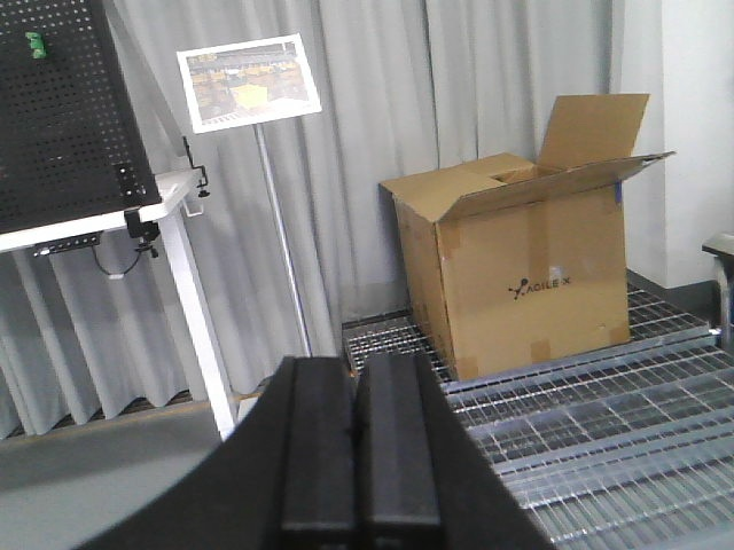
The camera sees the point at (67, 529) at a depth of 5.0 ft.
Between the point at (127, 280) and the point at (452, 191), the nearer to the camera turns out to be the point at (452, 191).
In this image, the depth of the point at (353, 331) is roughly 6.5 ft.
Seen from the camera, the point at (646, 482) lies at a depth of 4.4 ft.
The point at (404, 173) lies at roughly 6.6 ft from the camera.
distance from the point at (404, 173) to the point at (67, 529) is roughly 4.8 ft
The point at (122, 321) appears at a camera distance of 6.2 ft.
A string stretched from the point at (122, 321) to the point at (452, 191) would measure 3.8 ft.
